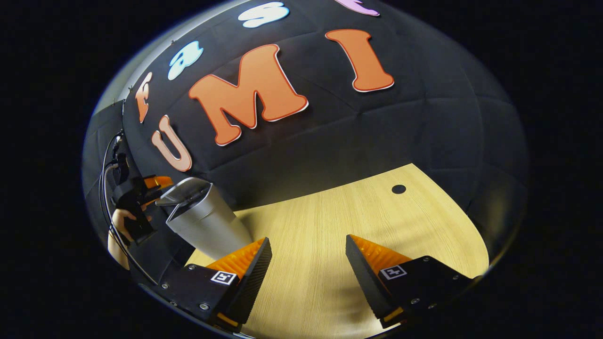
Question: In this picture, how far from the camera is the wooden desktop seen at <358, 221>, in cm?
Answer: 42.0 cm or so.

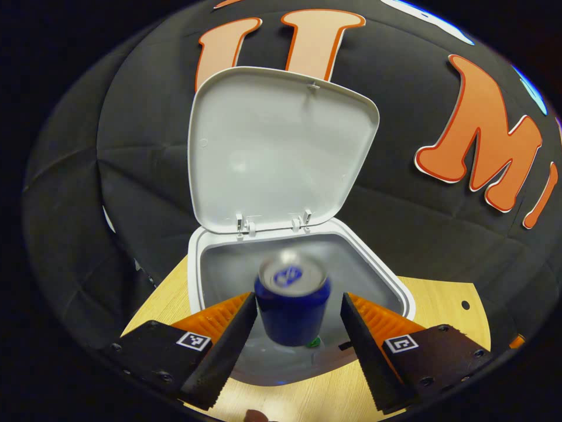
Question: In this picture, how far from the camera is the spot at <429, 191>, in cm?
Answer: 24.4 cm or so.

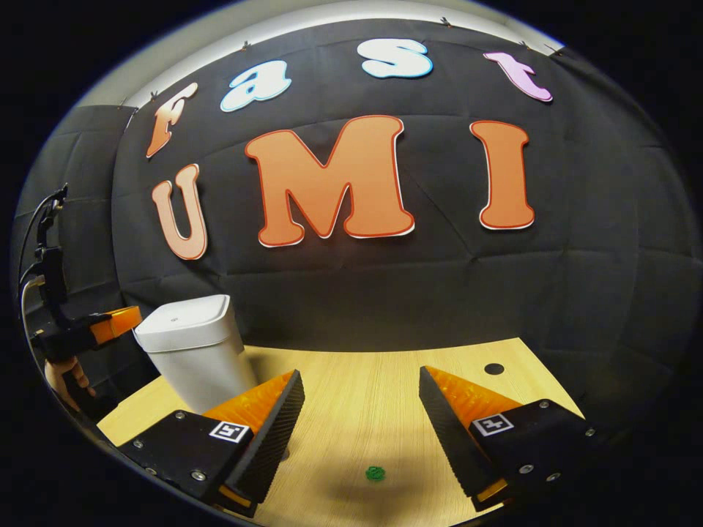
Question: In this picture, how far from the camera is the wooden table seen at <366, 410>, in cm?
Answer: 38.1 cm or so.

